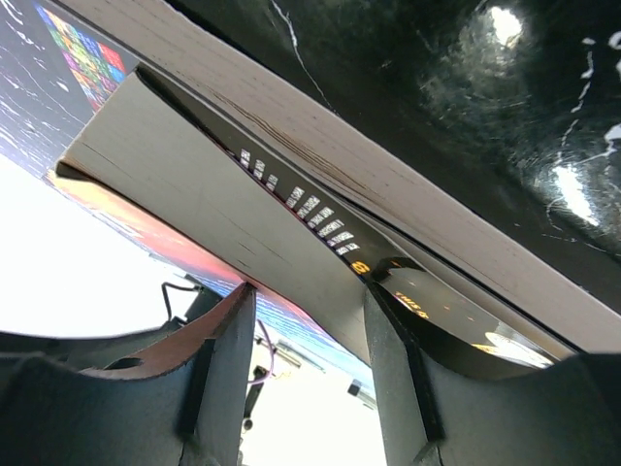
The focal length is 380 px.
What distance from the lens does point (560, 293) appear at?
108 millimetres

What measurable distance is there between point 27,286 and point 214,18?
2.825ft

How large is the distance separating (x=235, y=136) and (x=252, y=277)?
5.6 cm

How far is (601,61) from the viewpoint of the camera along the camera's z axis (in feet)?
0.188

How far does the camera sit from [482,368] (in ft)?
0.212

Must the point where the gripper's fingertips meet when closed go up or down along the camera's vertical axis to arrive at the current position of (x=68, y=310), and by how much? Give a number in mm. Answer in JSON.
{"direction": "down", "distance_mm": 134}

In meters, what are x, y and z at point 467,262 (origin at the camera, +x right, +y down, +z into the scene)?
(0.042, 0.007, 0.104)

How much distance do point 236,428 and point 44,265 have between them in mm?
836

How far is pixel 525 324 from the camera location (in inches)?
4.30

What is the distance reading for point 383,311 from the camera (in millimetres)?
107

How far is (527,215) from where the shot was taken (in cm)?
9.5

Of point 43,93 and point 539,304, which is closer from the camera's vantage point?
point 539,304

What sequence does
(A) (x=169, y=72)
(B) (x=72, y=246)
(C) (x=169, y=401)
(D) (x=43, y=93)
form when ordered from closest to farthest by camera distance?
(C) (x=169, y=401) < (A) (x=169, y=72) < (D) (x=43, y=93) < (B) (x=72, y=246)

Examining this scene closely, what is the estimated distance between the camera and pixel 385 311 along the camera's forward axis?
10.7cm

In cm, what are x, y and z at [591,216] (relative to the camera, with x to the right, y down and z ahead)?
(6.2, -0.5, 8.4)

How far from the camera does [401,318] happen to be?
0.330 feet

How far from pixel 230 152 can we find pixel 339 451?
205.7cm

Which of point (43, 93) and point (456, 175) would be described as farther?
point (43, 93)

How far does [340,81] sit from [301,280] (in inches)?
2.79

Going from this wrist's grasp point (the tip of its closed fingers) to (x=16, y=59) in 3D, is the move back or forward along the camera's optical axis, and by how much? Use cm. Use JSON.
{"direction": "forward", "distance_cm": 4.5}

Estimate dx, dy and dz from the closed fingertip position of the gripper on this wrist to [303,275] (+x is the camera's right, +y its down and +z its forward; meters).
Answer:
(-0.002, -0.006, -0.014)

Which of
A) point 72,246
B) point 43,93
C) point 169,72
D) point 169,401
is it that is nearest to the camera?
point 169,401

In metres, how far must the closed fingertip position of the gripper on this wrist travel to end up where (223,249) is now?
0.039

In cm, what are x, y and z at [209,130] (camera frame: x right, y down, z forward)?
(-2.9, -2.9, 10.3)

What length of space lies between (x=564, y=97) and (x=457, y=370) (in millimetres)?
50

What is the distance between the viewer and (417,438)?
74 millimetres

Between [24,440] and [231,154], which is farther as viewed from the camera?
[231,154]
